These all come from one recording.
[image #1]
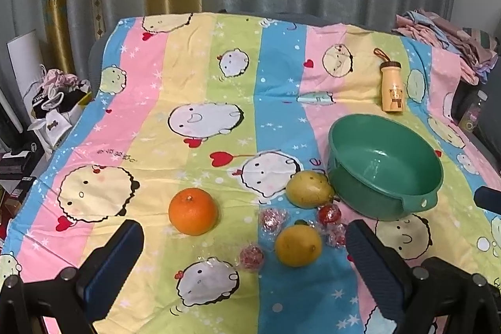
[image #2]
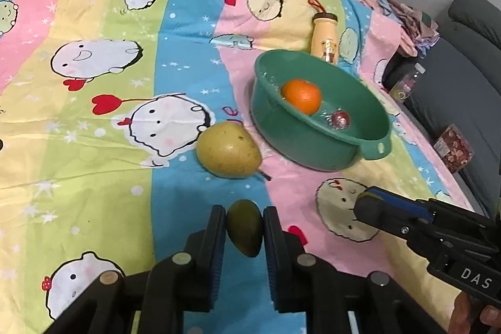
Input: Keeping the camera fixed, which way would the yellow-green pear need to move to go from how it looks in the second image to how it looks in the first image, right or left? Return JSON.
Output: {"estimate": "right"}
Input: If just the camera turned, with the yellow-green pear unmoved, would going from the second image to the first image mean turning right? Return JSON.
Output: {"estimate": "no"}
